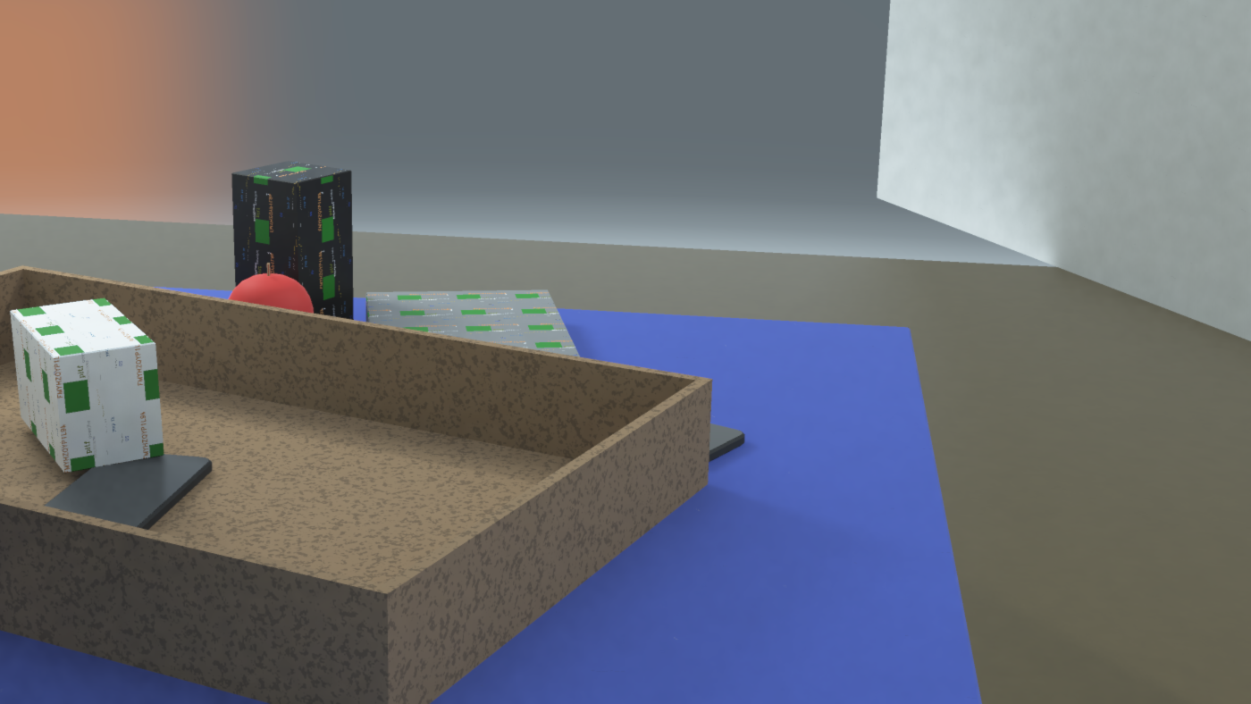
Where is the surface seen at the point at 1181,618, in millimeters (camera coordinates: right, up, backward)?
(979, -469, -3176)

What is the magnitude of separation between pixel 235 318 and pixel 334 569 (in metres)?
0.353

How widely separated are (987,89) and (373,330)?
4978 millimetres

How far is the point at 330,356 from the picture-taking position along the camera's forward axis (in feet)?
4.355

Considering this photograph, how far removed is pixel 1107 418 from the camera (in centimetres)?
425.6

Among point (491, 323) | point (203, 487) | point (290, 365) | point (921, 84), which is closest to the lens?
point (203, 487)

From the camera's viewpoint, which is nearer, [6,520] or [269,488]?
[6,520]

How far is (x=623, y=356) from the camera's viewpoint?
4.963 feet

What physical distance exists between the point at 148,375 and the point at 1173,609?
243.6 centimetres

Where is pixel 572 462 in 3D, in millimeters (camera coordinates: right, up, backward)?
(-31, -64, -1041)

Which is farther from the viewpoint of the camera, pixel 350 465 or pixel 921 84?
pixel 921 84

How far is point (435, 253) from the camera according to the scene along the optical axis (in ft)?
18.607

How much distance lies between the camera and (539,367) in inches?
49.29

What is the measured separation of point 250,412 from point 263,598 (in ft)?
1.515

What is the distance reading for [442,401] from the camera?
1294 mm

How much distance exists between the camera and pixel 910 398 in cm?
142.6

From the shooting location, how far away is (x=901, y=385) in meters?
1.458
